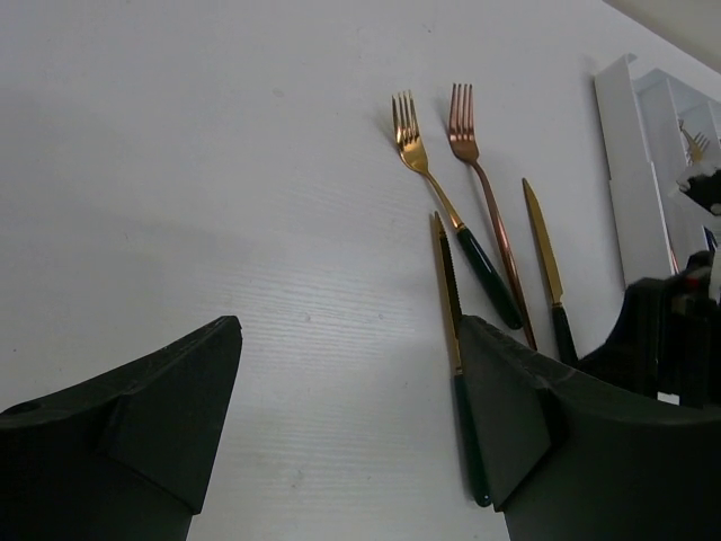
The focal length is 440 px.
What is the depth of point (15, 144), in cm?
21.6
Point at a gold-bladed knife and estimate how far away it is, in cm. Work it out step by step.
Pixel: (446, 276)
Edge pixels: (435, 212), (481, 506)
Apparent span = sqrt((481 - 435)**2 + (506 - 212)**2) = 298 px
Real span ~ 19.7 cm
Depth = focal length * real span / apparent span = 440 * 19.7 / 298 = 29.1 cm
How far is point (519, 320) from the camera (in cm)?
32.3
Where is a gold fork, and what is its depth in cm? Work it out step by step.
Pixel: (409, 141)
Edge pixels: (392, 99), (501, 318)
Apparent span = sqrt((501 - 392)**2 + (318 - 99)**2) = 245 px
Real span ~ 18.1 cm
Depth = focal length * real span / apparent span = 440 * 18.1 / 245 = 32.5 cm
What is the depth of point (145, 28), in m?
0.263
